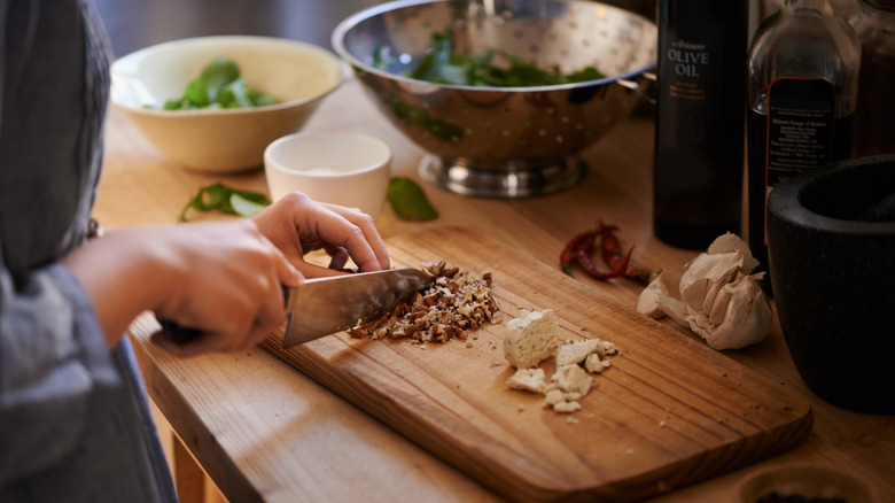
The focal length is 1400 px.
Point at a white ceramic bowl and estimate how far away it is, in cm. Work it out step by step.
Position in the image: (224, 125)
Edge pixels: (116, 105), (339, 84)
Span in the image = √((339 - 116)² + (105 - 84)²) = 224 px
True span ≈ 23.4 cm
Distance from the camera = focal length × true span / span in the image = 1400 × 23.4 / 224 = 146.2 cm
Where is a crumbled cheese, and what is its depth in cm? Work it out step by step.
Position in the image: (565, 361)
Edge pixels: (506, 332), (596, 386)
Span in the image = √((596 - 506)² + (386 - 332)²) = 105 px
True span ≈ 7.5 cm
Distance from the camera = focal length × true span / span in the image = 1400 × 7.5 / 105 = 100.0 cm
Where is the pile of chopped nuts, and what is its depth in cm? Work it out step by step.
Position in the image: (438, 309)
Edge pixels: (352, 337), (490, 291)
Span in the image = √((490 - 352)² + (337 - 291)²) = 145 px
True span ≈ 11.2 cm
Distance from the camera = focal length × true span / span in the image = 1400 × 11.2 / 145 = 108.1 cm
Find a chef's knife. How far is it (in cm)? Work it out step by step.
Position in the image: (334, 304)
Edge pixels: (169, 337), (430, 281)
Span in the image = √((430 - 169)² + (337 - 281)²) = 267 px
True span ≈ 19.9 cm
Distance from the camera = focal length × true span / span in the image = 1400 × 19.9 / 267 = 104.3 cm
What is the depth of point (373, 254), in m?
1.092
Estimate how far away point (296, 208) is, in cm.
109.6
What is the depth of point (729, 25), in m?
1.119
